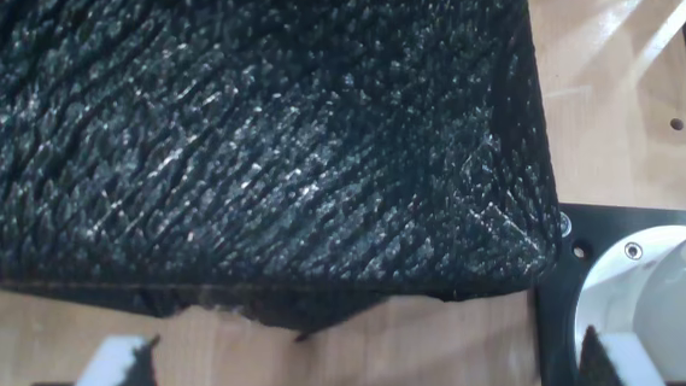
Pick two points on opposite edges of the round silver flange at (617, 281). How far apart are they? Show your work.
Real size: about 2.5 cm
Edges: (593, 265), (639, 296)
Size in pixels = sqrt((639 - 593)^2 + (296 - 265)^2) = 55 px
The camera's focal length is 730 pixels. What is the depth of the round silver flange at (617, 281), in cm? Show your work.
Depth = focal length * real size / size in pixels = 730 * 2.5 / 55 = 33.2 cm
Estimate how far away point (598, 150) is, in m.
0.41
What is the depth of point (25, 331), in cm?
33.0
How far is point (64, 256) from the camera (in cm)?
25.2
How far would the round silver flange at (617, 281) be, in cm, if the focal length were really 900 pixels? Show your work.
Depth = focal length * real size / size in pixels = 900 * 2.5 / 55 = 40.9 cm
